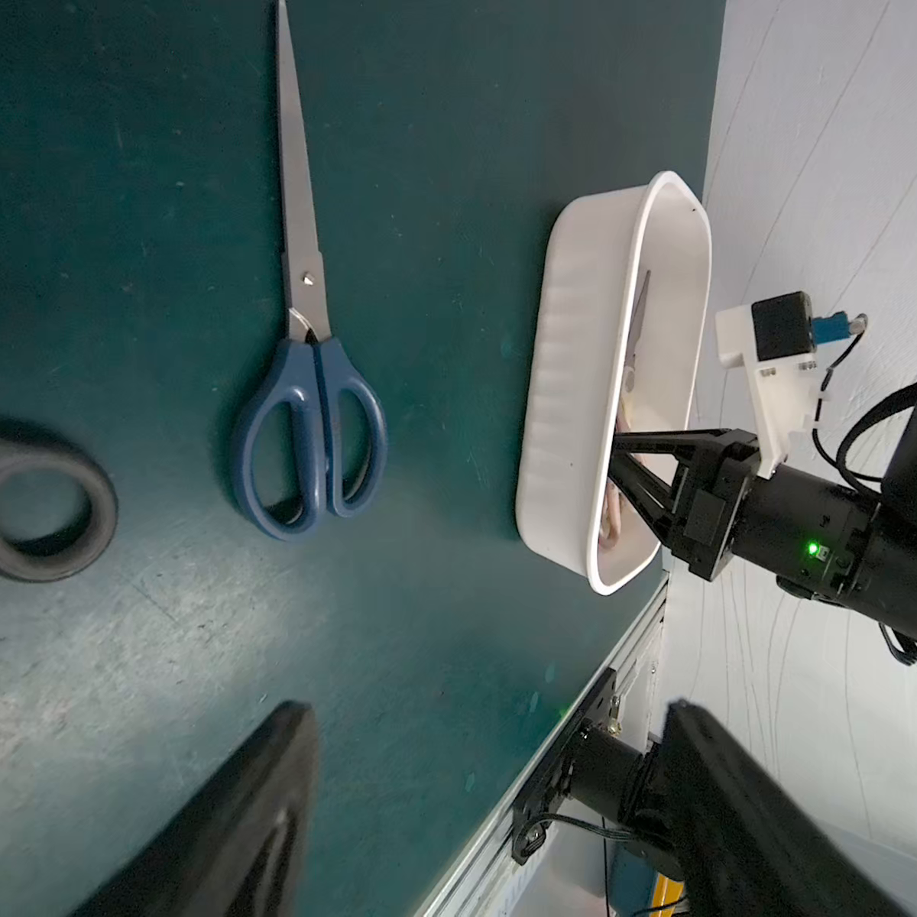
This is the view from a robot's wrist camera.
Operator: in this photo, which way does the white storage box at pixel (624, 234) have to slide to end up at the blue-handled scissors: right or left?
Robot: left
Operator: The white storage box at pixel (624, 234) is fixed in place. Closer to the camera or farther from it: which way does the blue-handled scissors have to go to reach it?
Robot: farther
